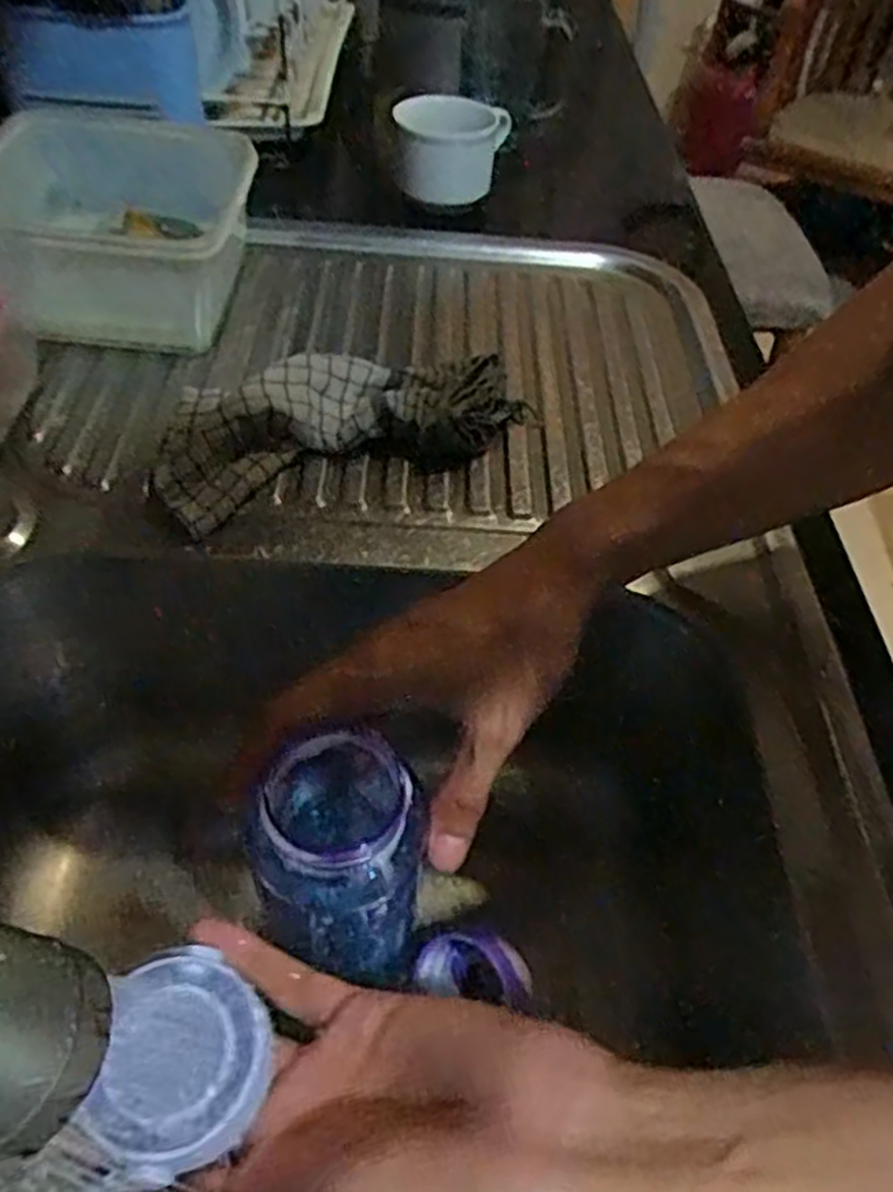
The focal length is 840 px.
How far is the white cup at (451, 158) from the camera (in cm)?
69.4
